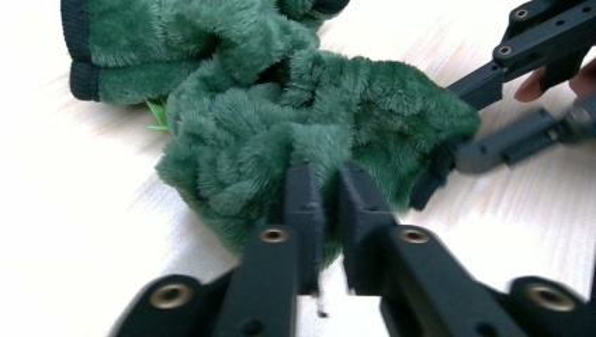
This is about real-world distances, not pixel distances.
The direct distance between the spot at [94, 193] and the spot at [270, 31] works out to 0.11 meters.
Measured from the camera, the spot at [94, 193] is 0.15 meters away.
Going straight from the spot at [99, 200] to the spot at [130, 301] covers 0.05 meters.
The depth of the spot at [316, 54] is 0.13 meters.
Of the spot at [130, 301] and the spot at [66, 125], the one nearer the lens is the spot at [130, 301].
